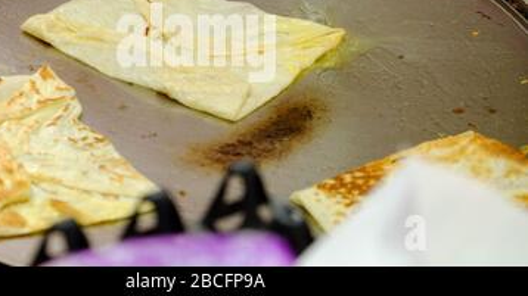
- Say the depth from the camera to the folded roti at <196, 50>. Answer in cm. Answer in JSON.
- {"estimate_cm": 93.6}
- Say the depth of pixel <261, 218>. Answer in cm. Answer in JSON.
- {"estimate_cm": 73.3}
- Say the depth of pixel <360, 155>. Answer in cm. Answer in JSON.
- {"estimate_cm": 86.0}
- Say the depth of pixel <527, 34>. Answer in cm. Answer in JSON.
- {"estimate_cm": 96.9}
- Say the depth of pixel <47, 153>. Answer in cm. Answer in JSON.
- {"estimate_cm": 84.0}
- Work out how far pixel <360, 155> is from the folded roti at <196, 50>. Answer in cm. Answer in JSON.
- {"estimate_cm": 13.4}
